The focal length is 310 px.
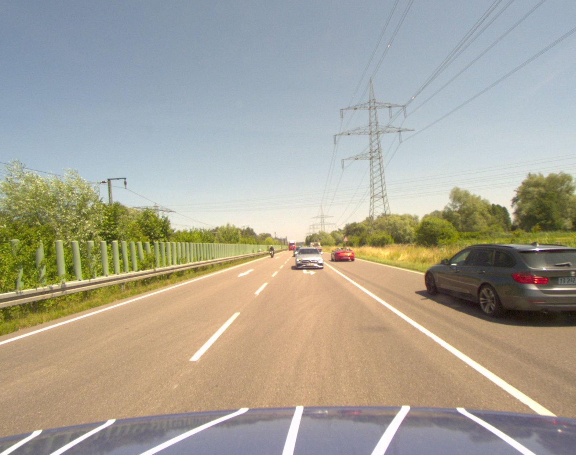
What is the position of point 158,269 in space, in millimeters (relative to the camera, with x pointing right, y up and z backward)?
(-6023, -1998, -14918)

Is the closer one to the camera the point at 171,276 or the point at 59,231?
the point at 59,231

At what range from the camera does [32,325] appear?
23.9 ft

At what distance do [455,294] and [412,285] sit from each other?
14.4ft

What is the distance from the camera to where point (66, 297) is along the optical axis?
8751 millimetres

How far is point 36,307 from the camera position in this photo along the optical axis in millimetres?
8088

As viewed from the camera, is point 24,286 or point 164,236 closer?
point 24,286

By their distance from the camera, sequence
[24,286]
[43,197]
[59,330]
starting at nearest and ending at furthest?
1. [59,330]
2. [24,286]
3. [43,197]

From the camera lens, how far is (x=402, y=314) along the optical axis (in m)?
6.99

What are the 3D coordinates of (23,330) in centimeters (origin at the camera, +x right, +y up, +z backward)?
(-569, -225, -688)

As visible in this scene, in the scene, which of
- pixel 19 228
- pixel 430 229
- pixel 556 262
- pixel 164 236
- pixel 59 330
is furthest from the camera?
pixel 430 229

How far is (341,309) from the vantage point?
7842mm

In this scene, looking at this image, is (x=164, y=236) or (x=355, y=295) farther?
(x=164, y=236)

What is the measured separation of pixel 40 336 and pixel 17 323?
1624 mm

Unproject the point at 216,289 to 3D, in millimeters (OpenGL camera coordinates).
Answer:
(-2802, -2525, -12547)

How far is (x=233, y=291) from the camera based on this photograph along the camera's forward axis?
11943 mm

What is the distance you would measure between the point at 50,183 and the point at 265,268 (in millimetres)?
13968

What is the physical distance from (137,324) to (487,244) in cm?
1430

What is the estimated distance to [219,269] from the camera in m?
23.0

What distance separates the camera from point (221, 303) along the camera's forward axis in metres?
9.35

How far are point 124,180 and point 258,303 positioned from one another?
23795 millimetres

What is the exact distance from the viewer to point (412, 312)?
7.19 meters

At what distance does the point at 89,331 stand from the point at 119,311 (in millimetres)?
2098
